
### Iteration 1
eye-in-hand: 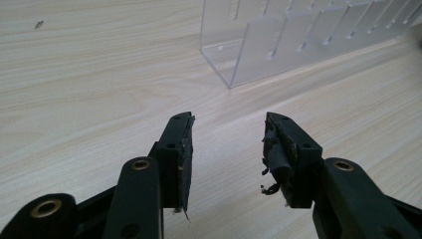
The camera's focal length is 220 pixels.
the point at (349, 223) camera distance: 5.1 centimeters
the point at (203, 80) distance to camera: 21.3 centimeters

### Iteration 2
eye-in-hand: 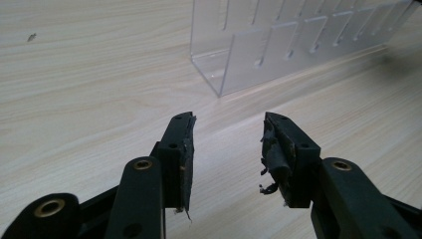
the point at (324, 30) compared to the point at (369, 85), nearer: the point at (324, 30)
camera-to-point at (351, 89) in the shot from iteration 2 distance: 25.1 centimeters
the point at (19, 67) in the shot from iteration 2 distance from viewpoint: 20.5 centimeters

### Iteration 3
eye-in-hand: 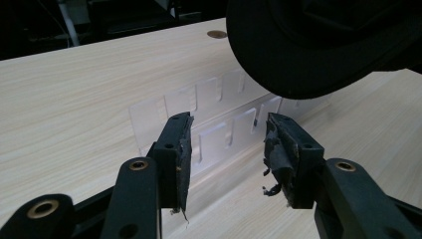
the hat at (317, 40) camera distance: 19.9 centimeters
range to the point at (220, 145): 21.7 centimeters
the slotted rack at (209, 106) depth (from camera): 27.3 centimeters
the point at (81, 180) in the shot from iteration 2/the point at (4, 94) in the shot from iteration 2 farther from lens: the point at (4, 94) in the shot from iteration 2
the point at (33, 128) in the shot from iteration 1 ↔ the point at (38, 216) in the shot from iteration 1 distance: 14.0 centimeters
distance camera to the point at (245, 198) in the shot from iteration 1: 14.8 centimeters
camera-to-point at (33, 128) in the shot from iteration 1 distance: 15.8 centimeters
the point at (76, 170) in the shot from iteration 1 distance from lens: 14.4 centimeters
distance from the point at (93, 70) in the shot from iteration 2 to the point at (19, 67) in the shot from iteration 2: 6.6 centimeters
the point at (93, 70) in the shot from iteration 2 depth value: 21.4 centimeters
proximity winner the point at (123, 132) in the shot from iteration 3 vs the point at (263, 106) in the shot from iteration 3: the point at (263, 106) in the shot from iteration 3
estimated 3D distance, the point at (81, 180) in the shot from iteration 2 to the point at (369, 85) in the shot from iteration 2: 31.6 centimeters
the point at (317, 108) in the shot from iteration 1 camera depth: 21.0 centimeters
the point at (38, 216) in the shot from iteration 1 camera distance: 5.1 centimeters
